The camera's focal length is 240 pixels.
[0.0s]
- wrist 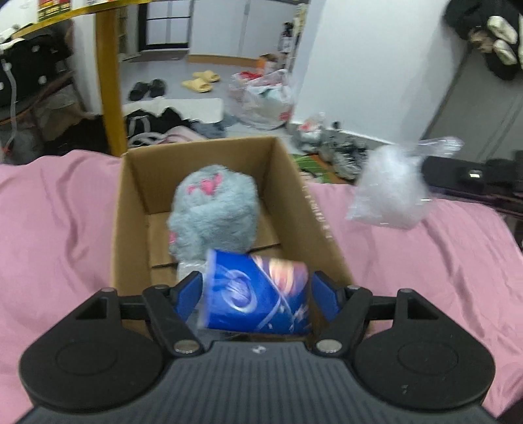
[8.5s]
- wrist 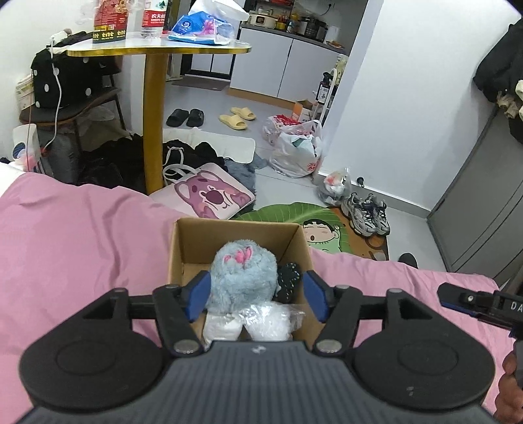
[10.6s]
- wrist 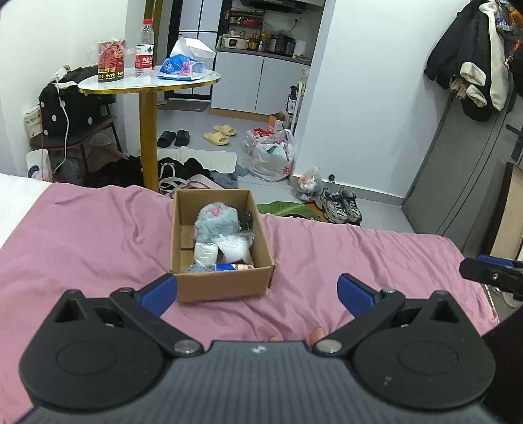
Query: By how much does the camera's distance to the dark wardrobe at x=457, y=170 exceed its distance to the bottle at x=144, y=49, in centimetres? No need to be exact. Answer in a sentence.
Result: Taking the bottle at x=144, y=49 as the reference, the dark wardrobe at x=457, y=170 is farther away by 45 cm.
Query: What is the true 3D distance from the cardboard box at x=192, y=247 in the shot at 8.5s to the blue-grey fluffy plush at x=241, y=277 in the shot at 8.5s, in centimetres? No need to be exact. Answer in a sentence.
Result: The segment joining the cardboard box at x=192, y=247 in the shot at 8.5s and the blue-grey fluffy plush at x=241, y=277 in the shot at 8.5s has a length of 8 cm.
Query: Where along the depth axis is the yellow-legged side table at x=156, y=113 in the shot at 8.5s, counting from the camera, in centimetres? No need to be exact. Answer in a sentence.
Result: In camera coordinates, the yellow-legged side table at x=156, y=113 in the shot at 8.5s has a depth of 70 cm.
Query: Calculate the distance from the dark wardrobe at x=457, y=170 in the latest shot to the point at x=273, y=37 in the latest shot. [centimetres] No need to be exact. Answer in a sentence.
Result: distance from the dark wardrobe at x=457, y=170 in the latest shot to the point at x=273, y=37 in the latest shot is roughly 215 cm
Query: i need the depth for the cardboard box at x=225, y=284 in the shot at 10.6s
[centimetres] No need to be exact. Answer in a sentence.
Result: The distance from the camera to the cardboard box at x=225, y=284 in the shot at 10.6s is 35 cm.
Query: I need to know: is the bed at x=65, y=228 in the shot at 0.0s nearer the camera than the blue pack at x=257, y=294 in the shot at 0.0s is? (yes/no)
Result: no
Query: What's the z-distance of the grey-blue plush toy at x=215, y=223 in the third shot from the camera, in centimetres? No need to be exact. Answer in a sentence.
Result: From the lens, the grey-blue plush toy at x=215, y=223 in the third shot is about 43 cm away.
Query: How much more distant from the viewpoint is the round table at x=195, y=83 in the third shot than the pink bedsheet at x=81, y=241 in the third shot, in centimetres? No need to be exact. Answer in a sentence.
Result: Seen from the camera, the round table at x=195, y=83 in the third shot lies further off than the pink bedsheet at x=81, y=241 in the third shot by about 22 cm.
